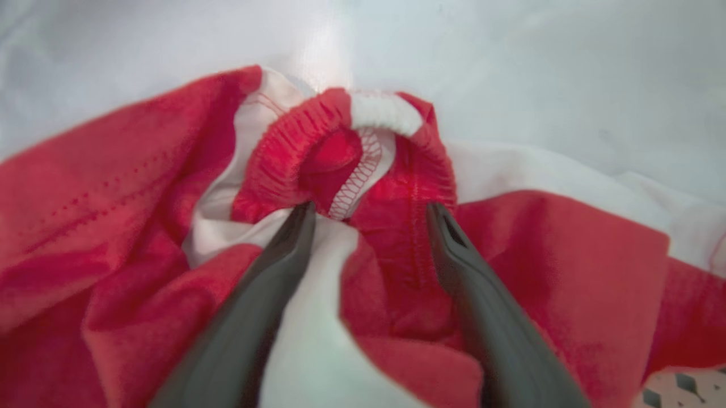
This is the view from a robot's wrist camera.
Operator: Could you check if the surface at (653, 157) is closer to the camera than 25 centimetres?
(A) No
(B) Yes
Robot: (B) Yes
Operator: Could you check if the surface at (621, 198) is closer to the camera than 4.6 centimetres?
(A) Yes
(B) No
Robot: (B) No
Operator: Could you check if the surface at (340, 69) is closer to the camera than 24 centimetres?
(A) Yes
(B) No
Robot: (A) Yes
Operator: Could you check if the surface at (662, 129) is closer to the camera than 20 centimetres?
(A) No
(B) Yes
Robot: (B) Yes
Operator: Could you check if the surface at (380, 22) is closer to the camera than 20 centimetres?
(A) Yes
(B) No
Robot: (A) Yes
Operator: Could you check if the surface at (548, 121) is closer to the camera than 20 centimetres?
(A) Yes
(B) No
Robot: (A) Yes
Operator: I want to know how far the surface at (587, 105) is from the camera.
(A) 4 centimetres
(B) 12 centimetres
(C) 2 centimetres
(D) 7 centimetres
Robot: (B) 12 centimetres
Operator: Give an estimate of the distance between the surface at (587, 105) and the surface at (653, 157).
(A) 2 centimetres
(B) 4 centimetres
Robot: (B) 4 centimetres
